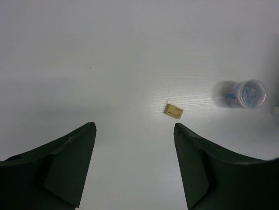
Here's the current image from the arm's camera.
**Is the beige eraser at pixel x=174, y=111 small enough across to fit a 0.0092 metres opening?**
No

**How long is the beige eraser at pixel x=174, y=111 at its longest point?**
Roughly 0.036 metres

